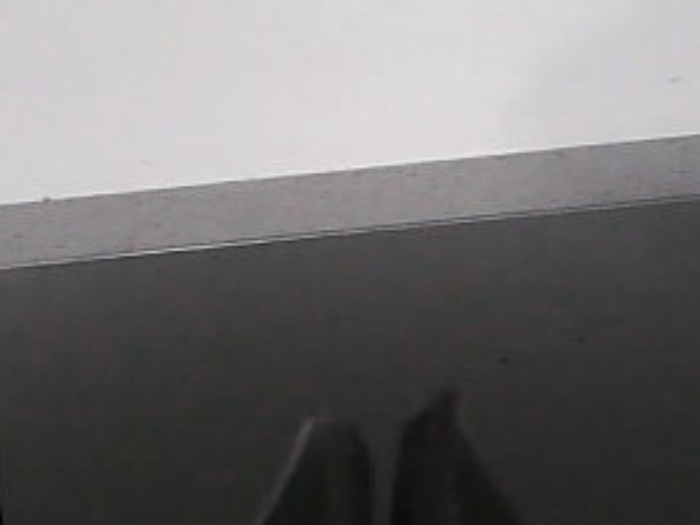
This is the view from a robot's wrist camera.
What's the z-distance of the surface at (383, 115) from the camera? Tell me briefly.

That's 55.7 cm.

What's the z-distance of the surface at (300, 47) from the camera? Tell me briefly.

That's 54.7 cm.

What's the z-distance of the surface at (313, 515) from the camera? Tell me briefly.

That's 9.4 cm.

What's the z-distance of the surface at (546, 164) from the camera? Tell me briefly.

That's 53.9 cm.

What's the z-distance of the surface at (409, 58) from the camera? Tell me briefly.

That's 54.7 cm.

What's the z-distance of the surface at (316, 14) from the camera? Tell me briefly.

That's 54.1 cm.

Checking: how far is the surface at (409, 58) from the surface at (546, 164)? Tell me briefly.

Straight line: 7.5 cm.

